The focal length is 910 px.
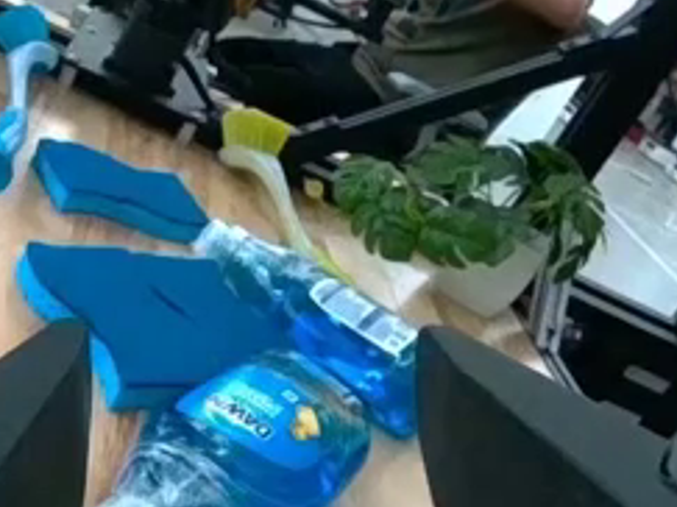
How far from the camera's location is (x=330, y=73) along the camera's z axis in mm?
2329

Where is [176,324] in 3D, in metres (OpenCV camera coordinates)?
(-0.081, 0.035, 0.445)

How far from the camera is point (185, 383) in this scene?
41.0 cm

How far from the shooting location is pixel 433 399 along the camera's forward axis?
10.5 centimetres

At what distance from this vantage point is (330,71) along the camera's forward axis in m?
2.33

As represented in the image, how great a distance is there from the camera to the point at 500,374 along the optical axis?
9.5 cm

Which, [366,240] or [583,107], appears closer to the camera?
[366,240]

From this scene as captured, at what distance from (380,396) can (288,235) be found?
22.0cm

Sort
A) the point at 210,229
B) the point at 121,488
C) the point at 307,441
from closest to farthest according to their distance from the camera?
the point at 121,488 < the point at 307,441 < the point at 210,229

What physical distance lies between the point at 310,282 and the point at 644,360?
0.51m

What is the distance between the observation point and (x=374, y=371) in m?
0.47

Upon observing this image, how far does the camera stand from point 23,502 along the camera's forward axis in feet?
0.23

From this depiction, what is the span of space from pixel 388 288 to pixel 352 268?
0.03 metres

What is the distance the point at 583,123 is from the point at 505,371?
732 millimetres

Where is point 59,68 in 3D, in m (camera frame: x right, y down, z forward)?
(-0.231, -0.154, 0.720)

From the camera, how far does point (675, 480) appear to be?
74 millimetres

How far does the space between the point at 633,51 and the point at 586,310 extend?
0.782 ft

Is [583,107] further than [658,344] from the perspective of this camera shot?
No

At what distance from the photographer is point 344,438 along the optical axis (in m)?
0.40

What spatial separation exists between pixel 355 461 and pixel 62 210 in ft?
0.78

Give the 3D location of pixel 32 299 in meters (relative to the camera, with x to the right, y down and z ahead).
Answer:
(-0.147, 0.022, 0.418)

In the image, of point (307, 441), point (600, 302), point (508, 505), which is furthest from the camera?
point (600, 302)

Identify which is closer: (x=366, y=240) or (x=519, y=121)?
(x=366, y=240)
